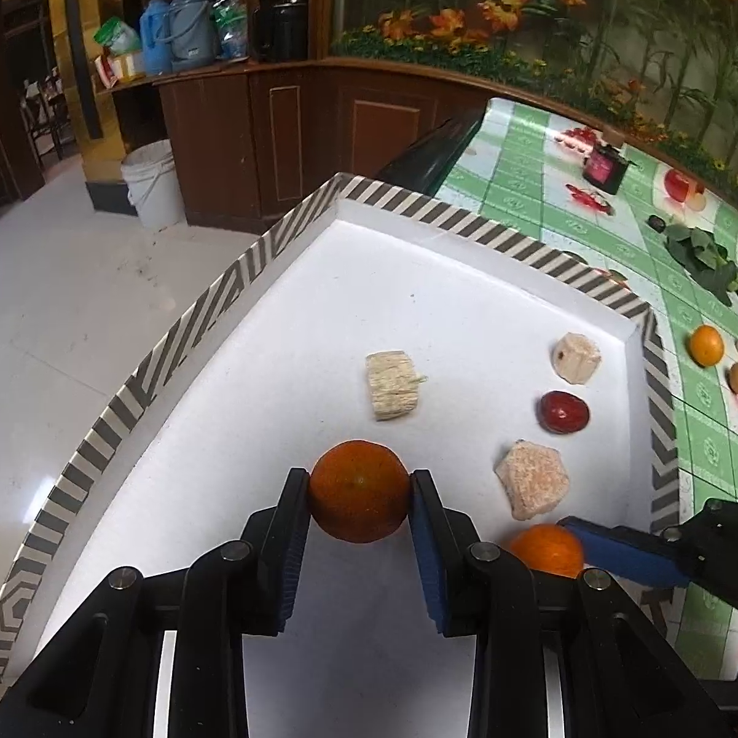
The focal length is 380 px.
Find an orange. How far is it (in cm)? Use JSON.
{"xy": [357, 485], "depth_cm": 10.7}
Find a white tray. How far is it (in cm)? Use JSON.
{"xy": [361, 695], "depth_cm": 10.4}
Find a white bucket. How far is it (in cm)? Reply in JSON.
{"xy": [149, 177], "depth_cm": 127.9}
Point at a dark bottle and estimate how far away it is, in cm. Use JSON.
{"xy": [603, 169], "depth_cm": 36.1}
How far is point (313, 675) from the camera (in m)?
0.107
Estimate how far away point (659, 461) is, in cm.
14.0
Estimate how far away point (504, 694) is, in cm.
4.3
